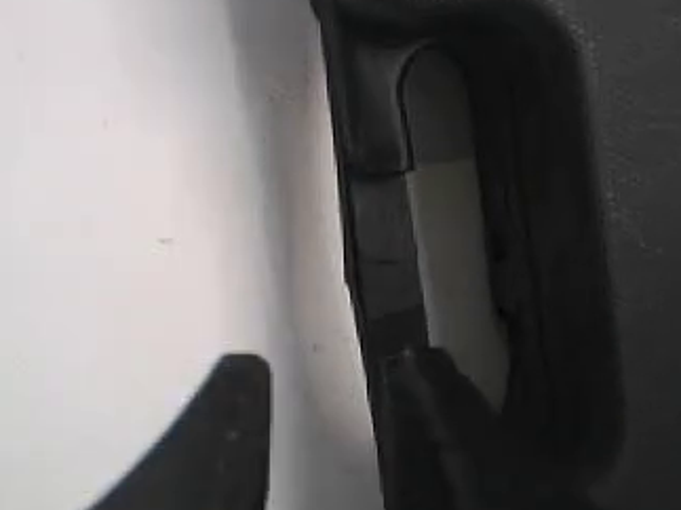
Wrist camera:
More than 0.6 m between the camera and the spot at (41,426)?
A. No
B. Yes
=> A. No
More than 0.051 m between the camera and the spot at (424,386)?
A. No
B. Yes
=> B. Yes
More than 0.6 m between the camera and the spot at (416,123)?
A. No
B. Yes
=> A. No
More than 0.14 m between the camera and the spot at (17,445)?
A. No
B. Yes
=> B. Yes
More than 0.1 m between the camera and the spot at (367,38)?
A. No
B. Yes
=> B. Yes
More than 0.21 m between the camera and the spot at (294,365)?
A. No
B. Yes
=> B. Yes
